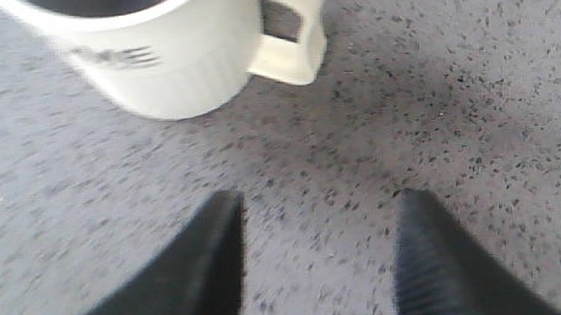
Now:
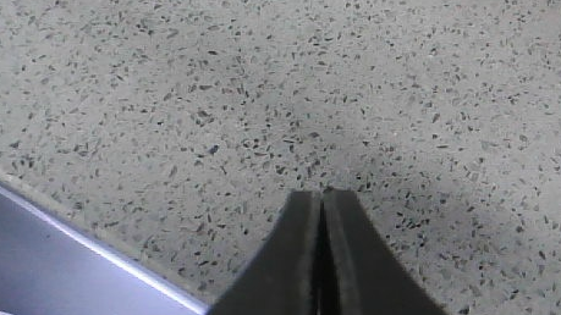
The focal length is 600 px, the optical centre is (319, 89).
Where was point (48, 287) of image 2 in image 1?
out of view
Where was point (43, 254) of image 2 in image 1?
out of view
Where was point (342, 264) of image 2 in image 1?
on the gripper
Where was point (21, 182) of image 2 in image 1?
out of view
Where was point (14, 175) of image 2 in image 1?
out of view
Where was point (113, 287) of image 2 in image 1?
out of view
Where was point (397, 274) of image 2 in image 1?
on the gripper
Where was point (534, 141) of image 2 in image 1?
out of view
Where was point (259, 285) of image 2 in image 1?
on the gripper
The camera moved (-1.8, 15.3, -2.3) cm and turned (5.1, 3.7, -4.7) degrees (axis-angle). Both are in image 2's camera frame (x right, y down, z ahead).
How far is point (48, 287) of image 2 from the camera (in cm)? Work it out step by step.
In image 1: out of view, so can't triangulate
Depth: about 19.2 cm
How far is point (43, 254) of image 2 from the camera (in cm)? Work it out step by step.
In image 1: out of view, so can't triangulate
Depth: about 19.4 cm
